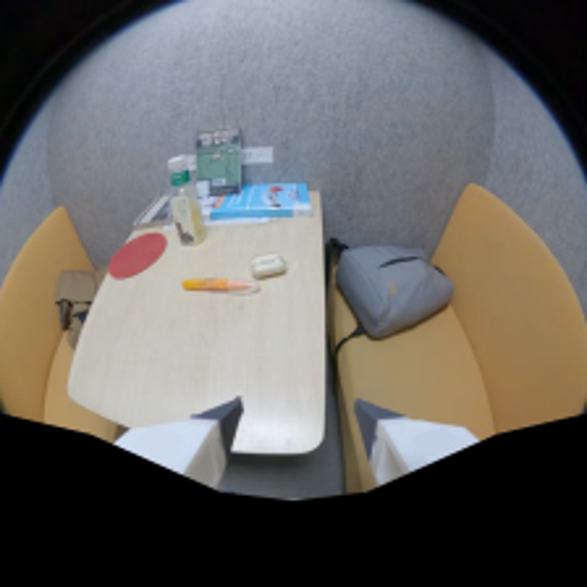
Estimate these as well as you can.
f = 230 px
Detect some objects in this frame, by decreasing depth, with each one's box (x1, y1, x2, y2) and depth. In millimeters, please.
1. gray backpack: [330, 238, 453, 351], 577 mm
2. blue book: [210, 183, 312, 220], 569 mm
3. green box: [197, 128, 241, 197], 531 mm
4. red round mat: [107, 233, 168, 280], 447 mm
5. clear plastic bottle: [168, 155, 207, 246], 404 mm
6. orange marker: [181, 278, 259, 294], 368 mm

